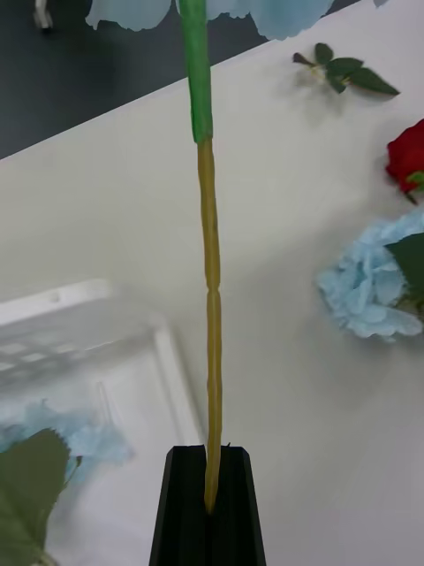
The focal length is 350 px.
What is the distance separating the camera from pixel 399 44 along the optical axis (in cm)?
47.9

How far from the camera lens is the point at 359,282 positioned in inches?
13.29

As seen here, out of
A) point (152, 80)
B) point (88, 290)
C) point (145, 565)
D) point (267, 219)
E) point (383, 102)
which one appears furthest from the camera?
point (152, 80)

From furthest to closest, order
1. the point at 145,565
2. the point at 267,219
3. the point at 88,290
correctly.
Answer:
the point at 267,219, the point at 145,565, the point at 88,290

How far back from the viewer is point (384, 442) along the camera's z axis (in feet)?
1.106

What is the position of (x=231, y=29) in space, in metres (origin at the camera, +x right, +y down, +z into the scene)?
(0.091, -1.056, 1.426)

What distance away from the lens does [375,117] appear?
1.445 feet

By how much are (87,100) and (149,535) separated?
4.464 feet

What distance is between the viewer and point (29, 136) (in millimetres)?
1186

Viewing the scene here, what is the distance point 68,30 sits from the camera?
1.311 meters

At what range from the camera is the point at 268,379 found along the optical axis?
0.339m

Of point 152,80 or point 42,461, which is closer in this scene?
point 42,461

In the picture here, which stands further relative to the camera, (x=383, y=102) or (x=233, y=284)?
(x=383, y=102)

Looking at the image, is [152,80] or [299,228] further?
[152,80]

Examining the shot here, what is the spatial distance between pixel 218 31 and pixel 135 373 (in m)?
1.570

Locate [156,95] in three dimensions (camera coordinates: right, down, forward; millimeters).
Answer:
(-63, -223, 407)

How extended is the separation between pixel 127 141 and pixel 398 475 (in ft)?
1.455

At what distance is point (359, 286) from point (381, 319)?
0.039 m

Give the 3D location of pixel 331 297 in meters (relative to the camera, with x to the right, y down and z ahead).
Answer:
(0.124, 0.015, 0.353)

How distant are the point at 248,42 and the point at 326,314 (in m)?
1.486

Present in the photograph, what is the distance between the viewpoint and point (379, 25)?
48.4 centimetres

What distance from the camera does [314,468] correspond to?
32.3 cm

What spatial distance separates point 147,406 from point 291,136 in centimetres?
34.4
